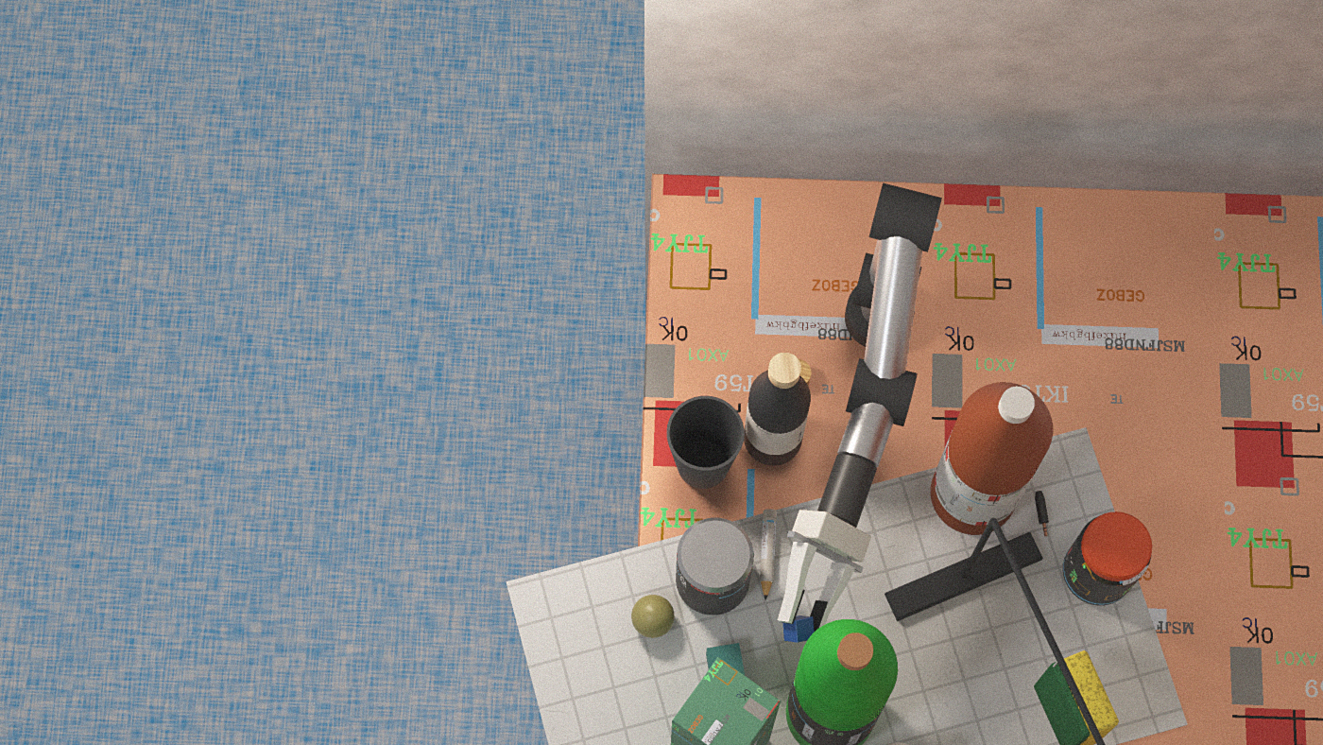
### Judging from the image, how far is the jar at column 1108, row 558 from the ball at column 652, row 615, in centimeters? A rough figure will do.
about 44 cm

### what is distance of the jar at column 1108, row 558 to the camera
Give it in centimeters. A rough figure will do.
about 235 cm

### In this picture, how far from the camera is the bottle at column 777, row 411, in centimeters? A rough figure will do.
about 234 cm

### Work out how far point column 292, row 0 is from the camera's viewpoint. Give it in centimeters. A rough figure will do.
about 357 cm

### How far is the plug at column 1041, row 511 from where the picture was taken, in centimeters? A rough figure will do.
about 247 cm

